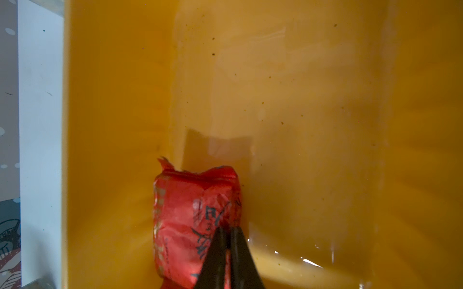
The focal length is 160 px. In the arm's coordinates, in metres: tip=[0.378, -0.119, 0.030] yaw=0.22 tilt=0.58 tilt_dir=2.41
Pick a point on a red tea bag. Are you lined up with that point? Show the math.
Red tea bag: pixel (196, 200)
Spot straight below the gripper: (236, 222)
Offset right in the image ≈ -0.017 m
Offset up in the image ≈ 0.019 m
Image right, in the arm's axes = (cos(yaw), sin(yaw)) = (cos(0.22), sin(0.22)) = (0.976, 0.218)
Image up, in the arm's axes = (-sin(yaw), cos(yaw)) = (-0.218, 0.976)
Move = offset right * image right + offset up * image up = -0.017 * (0.976, 0.218) + 0.019 * (-0.218, 0.976) = (-0.021, 0.015) m
New position = tip + move = (0.378, -0.119) + (-0.021, 0.015) = (0.357, -0.104) m
Length of the move = sqrt((-0.021)^2 + 0.015^2) = 0.026 m
Lined up (within 0.02 m)? 0.026 >= 0.02, so no
